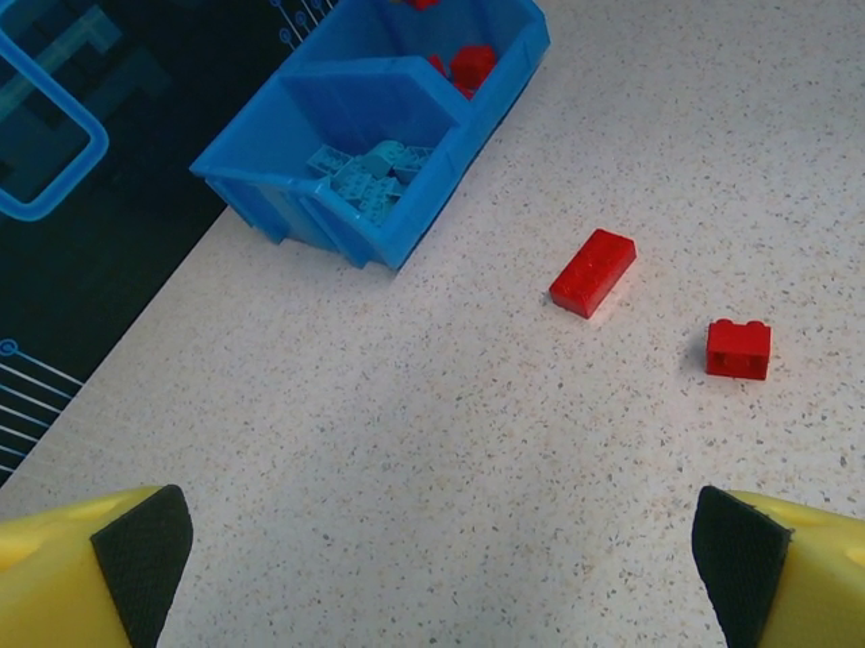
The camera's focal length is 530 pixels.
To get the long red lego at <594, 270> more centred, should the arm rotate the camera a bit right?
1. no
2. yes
2
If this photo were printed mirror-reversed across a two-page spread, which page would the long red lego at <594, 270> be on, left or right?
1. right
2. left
2
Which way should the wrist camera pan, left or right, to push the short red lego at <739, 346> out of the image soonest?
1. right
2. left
2
